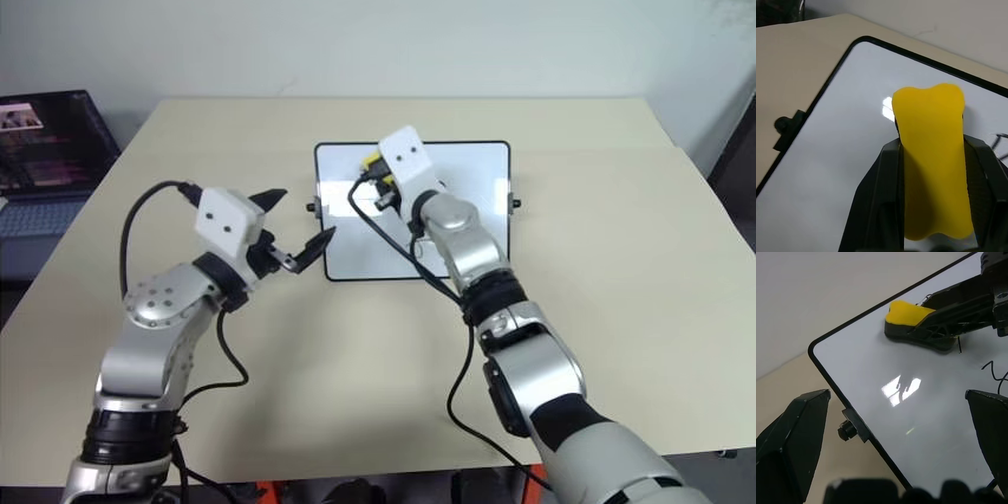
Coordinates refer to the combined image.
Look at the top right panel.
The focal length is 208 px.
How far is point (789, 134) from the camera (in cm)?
14.5
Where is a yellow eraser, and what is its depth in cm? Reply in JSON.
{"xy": [930, 116], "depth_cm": 9.5}
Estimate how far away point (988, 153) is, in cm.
7.9
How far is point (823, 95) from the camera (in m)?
0.149
